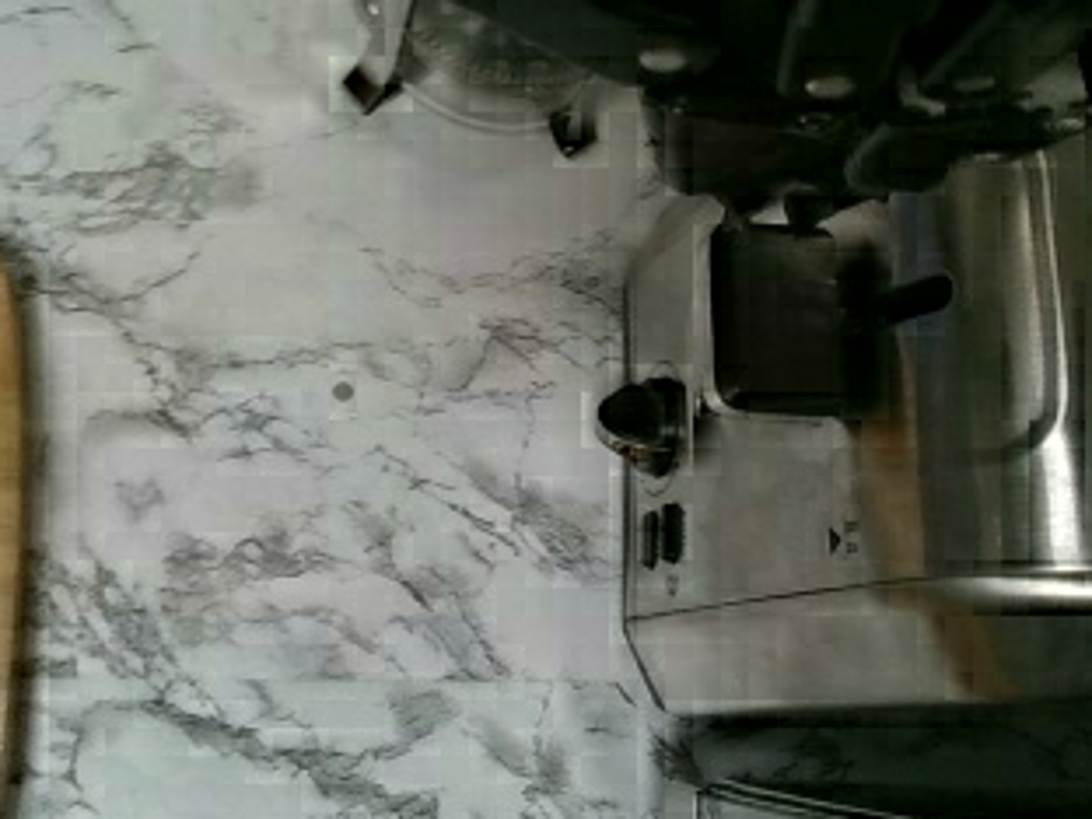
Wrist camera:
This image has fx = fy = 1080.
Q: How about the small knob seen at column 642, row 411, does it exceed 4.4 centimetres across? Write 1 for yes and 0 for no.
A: 0
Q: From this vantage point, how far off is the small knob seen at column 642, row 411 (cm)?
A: about 29.9 centimetres
